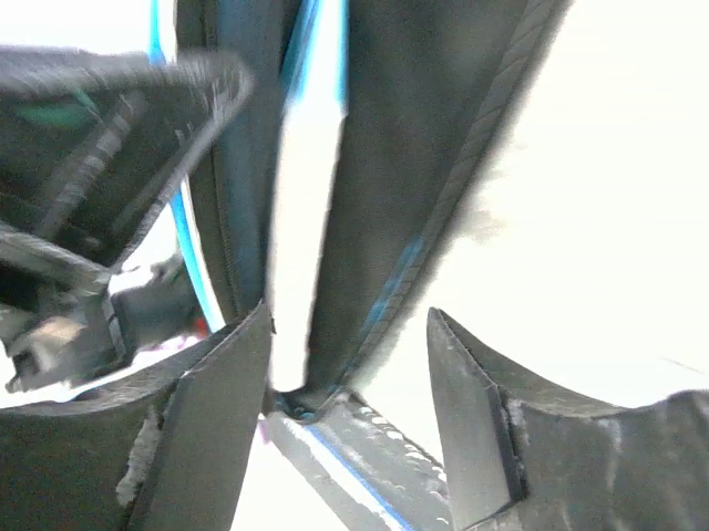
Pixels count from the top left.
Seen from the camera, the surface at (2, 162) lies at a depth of 4.6 in.
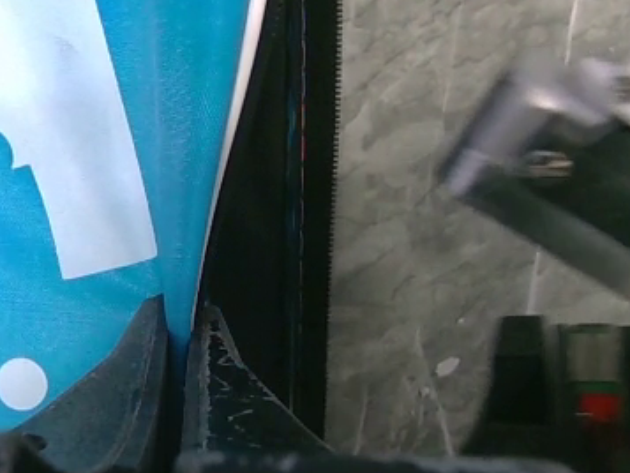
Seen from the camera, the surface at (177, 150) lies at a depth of 6.7 in.
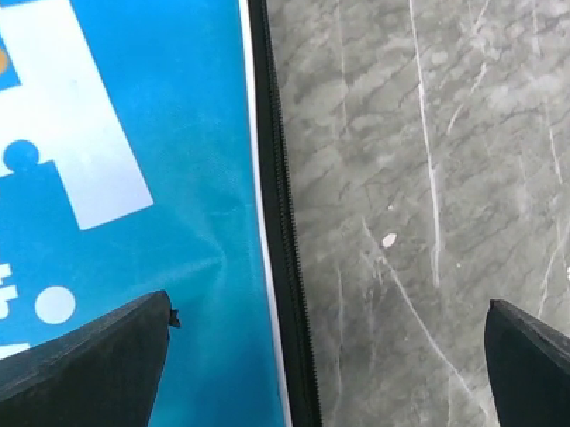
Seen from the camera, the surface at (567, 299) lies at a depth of 10.7 in.
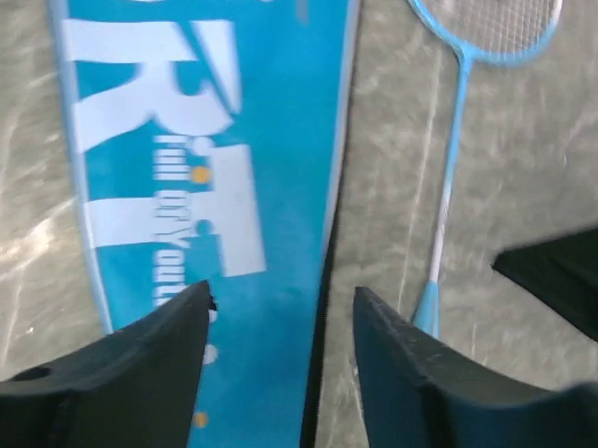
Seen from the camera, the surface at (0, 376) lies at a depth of 10.1 in.
